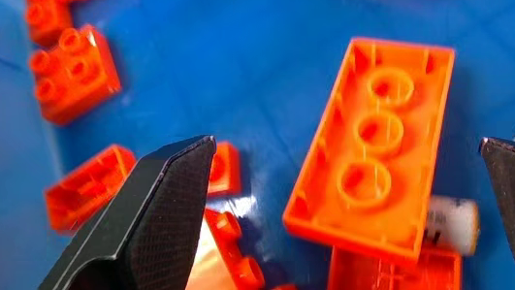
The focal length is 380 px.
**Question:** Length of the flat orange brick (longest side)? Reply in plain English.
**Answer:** It's 0.063 meters long.

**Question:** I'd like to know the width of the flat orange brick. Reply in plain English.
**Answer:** Maybe 0.033 meters.

